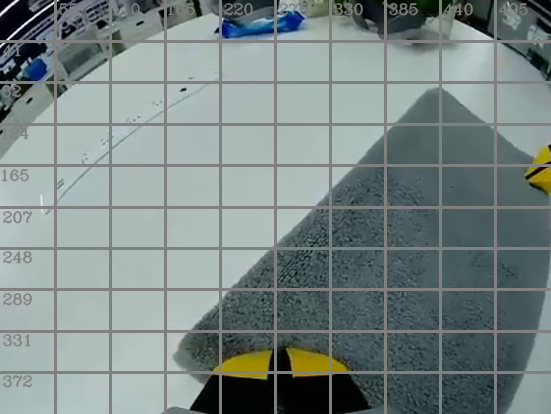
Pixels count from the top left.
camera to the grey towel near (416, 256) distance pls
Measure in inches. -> 4.9 inches
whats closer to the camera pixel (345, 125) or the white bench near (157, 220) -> The white bench near (157, 220)
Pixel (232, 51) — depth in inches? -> 14.4 inches
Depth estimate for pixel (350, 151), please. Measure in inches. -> 7.7 inches
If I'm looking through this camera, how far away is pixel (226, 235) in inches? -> 6.3 inches
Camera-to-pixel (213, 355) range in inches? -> 4.2 inches
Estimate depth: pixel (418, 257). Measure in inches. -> 4.9 inches
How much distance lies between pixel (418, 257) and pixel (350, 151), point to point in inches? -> 4.1 inches
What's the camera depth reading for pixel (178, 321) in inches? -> 5.1 inches
